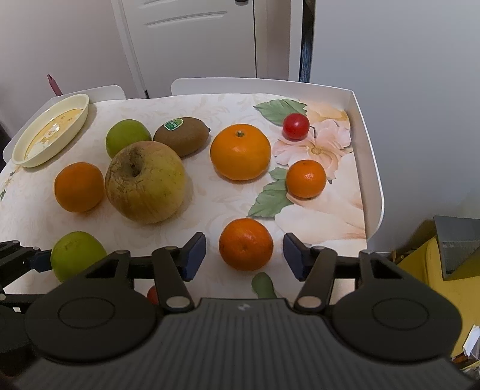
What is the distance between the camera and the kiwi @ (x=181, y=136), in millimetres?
About 227mm.
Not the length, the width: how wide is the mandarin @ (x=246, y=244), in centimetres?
About 3.9cm.
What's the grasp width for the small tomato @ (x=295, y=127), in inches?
About 1.3in.
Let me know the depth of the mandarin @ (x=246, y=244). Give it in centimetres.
About 14.7cm.
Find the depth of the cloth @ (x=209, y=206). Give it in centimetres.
About 20.6cm.
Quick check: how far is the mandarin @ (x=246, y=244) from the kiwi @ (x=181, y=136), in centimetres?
About 13.9cm.
